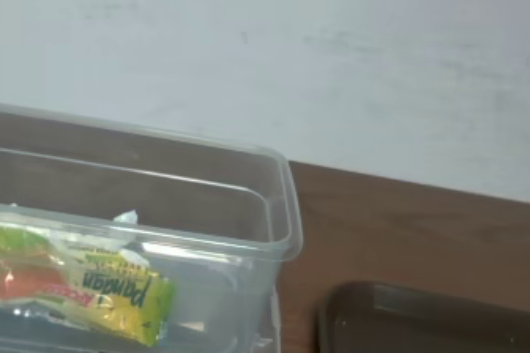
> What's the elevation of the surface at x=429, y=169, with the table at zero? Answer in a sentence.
It's 1.6 cm up.
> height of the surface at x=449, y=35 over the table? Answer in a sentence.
Its height is 16.5 cm.
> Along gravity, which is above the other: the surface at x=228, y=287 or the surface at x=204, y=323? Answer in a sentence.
It's the surface at x=228, y=287.
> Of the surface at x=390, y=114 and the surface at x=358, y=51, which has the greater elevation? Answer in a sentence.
The surface at x=358, y=51 is higher.
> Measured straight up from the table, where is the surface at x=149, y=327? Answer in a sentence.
It's 3.3 cm up.
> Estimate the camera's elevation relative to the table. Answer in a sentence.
The camera is at 24.1 cm.
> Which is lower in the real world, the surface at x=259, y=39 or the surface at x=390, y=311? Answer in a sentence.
The surface at x=390, y=311 is lower.
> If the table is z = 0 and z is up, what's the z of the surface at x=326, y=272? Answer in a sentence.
It's 0.0 cm up.
